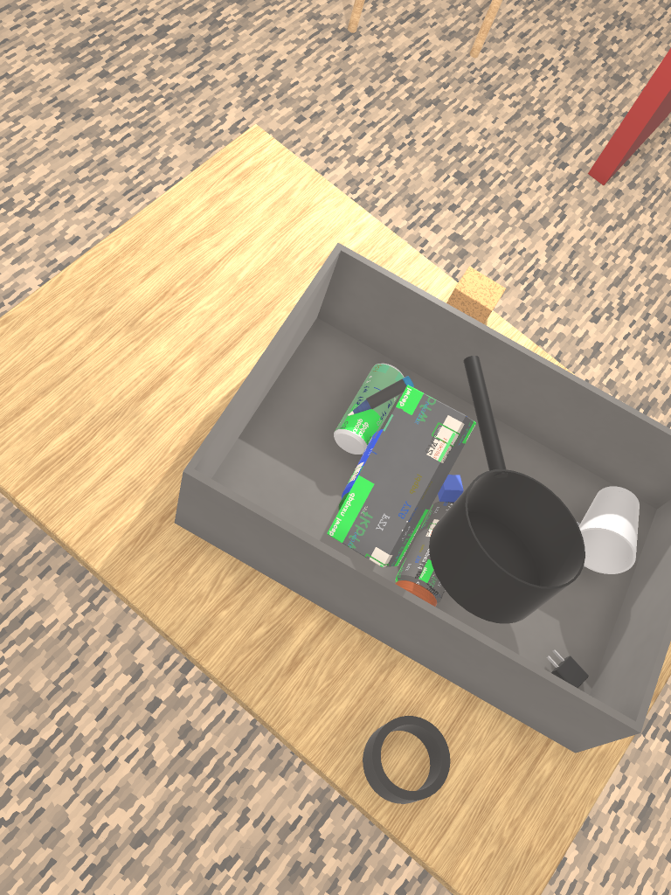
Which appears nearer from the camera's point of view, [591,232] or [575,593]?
[575,593]

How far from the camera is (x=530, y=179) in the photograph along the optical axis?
267.9 centimetres

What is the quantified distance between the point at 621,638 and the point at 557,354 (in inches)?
51.12

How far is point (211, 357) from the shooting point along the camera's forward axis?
1.349 metres

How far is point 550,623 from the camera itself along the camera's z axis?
128.2 cm

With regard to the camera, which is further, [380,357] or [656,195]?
[656,195]

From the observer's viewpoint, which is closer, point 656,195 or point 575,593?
point 575,593

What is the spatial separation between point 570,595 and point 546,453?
0.218 m

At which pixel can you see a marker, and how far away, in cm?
[383, 395], 128.8 cm

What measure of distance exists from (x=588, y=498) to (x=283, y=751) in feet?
2.836

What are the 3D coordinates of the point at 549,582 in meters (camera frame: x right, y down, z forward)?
(0.275, 0.173, 1.203)

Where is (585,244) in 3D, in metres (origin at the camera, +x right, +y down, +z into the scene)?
(0.697, -0.566, 2.619)

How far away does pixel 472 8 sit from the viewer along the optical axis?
2.939 meters

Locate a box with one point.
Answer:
[476, 294]

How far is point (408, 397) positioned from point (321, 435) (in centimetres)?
25.3

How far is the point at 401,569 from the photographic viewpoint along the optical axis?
1.227 m

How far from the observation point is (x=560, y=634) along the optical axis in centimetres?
127.8

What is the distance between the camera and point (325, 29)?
9.058ft

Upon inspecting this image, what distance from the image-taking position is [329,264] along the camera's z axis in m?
1.252
